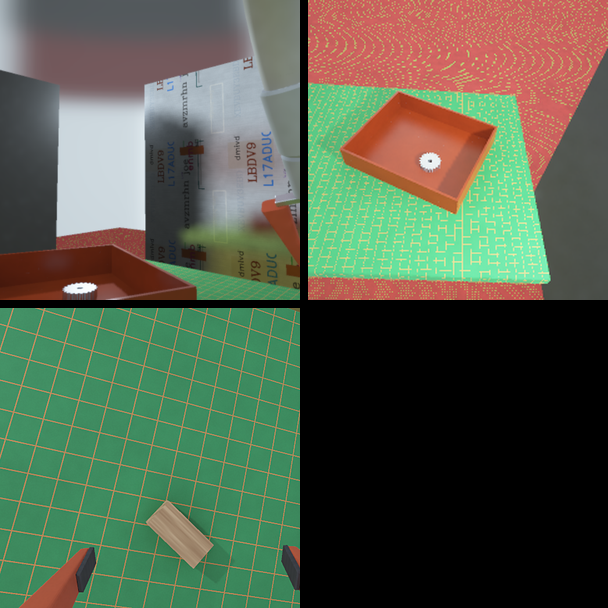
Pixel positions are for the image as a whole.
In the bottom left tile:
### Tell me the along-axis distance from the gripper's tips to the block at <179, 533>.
6.3 cm in the pointing direction.

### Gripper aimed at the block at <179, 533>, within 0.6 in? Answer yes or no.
no

